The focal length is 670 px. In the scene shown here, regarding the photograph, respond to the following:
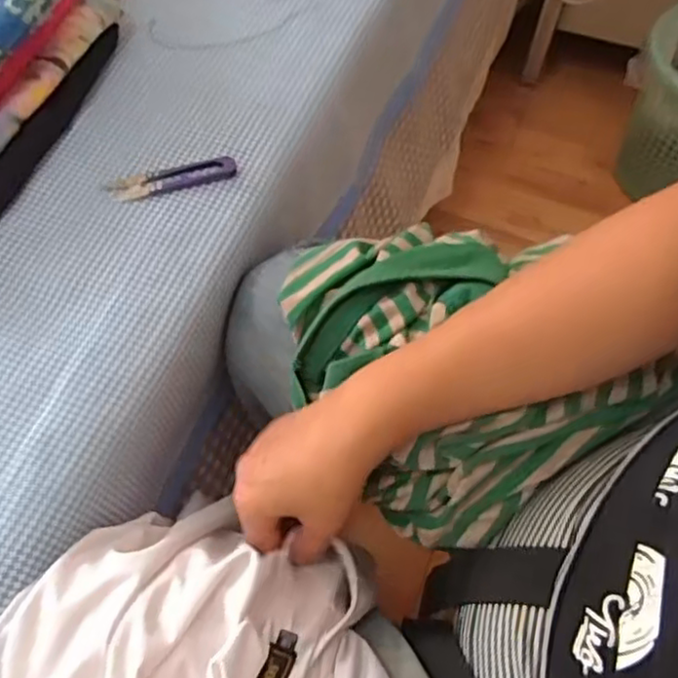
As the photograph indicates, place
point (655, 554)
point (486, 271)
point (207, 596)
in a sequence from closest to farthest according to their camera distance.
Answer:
point (655, 554) → point (207, 596) → point (486, 271)

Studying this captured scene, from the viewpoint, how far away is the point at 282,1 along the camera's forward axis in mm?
626

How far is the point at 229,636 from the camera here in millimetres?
346

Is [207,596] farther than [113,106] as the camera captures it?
No

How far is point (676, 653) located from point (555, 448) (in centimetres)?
16.4

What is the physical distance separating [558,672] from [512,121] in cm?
110.7

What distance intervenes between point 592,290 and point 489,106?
982 millimetres

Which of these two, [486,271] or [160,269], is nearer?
[486,271]

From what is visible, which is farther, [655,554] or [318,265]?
[318,265]

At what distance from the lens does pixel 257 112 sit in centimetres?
56.0

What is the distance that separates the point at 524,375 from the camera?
1.241 ft

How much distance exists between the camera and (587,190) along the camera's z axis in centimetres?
117.4

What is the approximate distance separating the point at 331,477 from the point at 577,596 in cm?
14.0

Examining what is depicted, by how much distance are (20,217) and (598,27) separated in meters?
1.05

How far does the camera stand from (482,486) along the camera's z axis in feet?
1.32

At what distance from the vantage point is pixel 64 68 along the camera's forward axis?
0.53 m

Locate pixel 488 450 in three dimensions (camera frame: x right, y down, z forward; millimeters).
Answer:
(87, 67, 394)

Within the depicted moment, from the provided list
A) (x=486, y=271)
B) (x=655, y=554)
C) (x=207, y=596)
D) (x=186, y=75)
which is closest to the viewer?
(x=655, y=554)

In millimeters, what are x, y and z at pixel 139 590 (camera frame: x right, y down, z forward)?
(-110, 140, 361)

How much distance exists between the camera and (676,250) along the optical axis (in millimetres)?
355

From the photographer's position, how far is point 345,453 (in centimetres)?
37.4

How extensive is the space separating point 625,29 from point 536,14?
0.15m

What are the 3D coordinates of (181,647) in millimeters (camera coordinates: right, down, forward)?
(-82, 161, 338)
